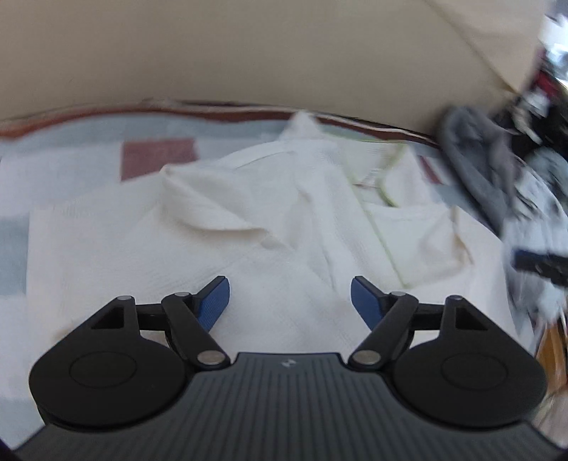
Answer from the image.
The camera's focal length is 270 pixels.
1. Give the pixel coordinates of a white shirt. (Use "null" if it's out of view.)
(x=249, y=227)
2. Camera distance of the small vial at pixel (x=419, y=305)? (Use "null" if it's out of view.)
null
3. At what distance from the camera does the blanket at pixel (x=70, y=166) appear? (Use "null" if it's out of view.)
6.3 inches
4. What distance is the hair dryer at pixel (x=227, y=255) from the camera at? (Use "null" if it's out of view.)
null
